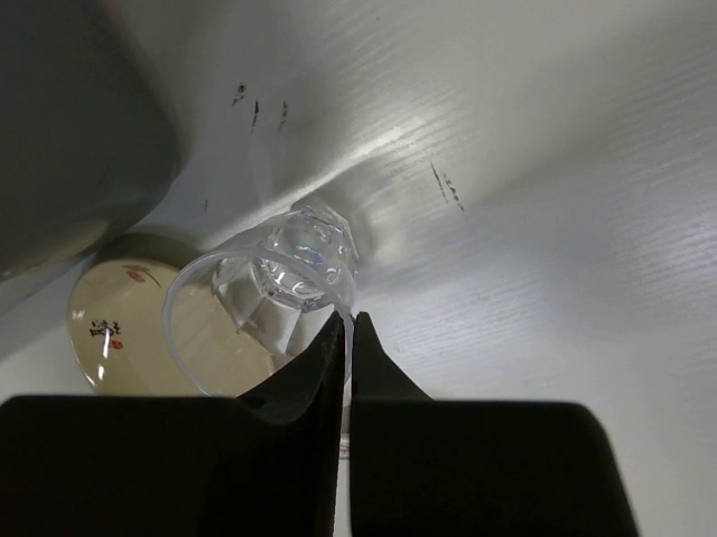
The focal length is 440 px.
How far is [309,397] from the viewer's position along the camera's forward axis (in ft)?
0.255

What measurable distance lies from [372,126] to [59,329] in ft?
0.895

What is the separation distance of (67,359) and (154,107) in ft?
0.737

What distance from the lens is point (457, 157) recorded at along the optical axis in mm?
172

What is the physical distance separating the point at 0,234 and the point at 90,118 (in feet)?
0.188

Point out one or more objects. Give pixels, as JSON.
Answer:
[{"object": "clear cup", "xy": [264, 308]}]

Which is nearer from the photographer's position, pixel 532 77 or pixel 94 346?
pixel 532 77

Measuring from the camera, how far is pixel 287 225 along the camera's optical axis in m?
0.202

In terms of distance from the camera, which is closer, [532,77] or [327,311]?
[532,77]

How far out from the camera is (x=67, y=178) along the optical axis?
14.8 cm

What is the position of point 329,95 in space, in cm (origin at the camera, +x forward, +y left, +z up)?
(17.8, 1.6, 6.9)

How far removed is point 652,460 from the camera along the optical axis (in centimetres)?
19.7

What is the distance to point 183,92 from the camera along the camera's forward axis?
19.9 centimetres

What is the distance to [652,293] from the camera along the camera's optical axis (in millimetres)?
169

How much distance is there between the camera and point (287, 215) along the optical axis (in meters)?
0.206

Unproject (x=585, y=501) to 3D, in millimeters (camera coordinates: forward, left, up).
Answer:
(29, -15, -16)

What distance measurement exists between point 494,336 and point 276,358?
0.119 meters

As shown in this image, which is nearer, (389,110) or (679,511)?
(389,110)
